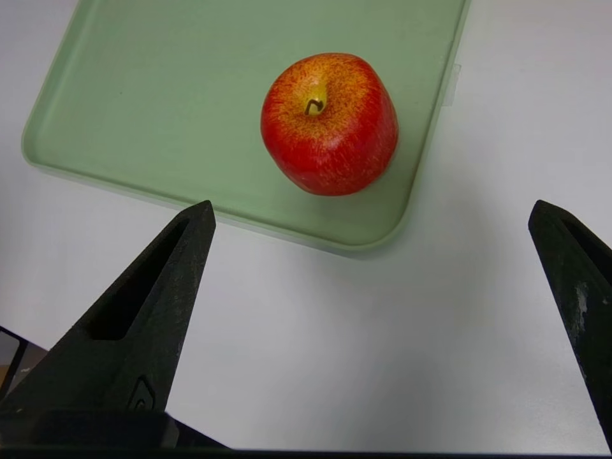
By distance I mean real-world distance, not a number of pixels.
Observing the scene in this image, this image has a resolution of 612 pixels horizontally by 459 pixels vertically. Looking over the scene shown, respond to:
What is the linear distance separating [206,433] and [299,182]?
17.9cm

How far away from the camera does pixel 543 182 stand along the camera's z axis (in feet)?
0.756

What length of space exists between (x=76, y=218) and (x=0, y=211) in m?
0.101

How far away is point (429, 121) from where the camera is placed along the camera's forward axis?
0.264 metres

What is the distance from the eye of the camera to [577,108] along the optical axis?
0.232 m

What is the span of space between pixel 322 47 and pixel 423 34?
75 millimetres

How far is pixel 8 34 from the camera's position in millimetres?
483

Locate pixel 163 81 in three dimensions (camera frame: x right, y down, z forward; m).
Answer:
(-0.123, -0.129, 0.368)

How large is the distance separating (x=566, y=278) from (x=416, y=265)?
156 mm

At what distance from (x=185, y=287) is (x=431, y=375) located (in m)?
0.179

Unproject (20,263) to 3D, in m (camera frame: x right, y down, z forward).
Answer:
(-0.256, 0.031, 0.388)

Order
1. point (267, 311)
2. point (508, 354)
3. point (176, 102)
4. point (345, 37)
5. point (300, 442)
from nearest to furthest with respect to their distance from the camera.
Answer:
point (508, 354) → point (300, 442) → point (267, 311) → point (345, 37) → point (176, 102)

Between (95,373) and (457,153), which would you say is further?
(457,153)

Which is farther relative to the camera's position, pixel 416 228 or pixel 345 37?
pixel 345 37

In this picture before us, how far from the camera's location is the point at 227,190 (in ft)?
1.033

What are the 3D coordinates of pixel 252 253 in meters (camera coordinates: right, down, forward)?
(-0.037, 0.017, 0.296)

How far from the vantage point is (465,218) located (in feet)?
0.798

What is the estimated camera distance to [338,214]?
275mm

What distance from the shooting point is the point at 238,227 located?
1.006 ft

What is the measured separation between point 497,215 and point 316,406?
0.522 feet

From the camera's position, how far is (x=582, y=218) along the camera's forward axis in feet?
0.716

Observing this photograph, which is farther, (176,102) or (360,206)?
(176,102)

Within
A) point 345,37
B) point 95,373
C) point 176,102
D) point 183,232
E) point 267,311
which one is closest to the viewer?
point 95,373
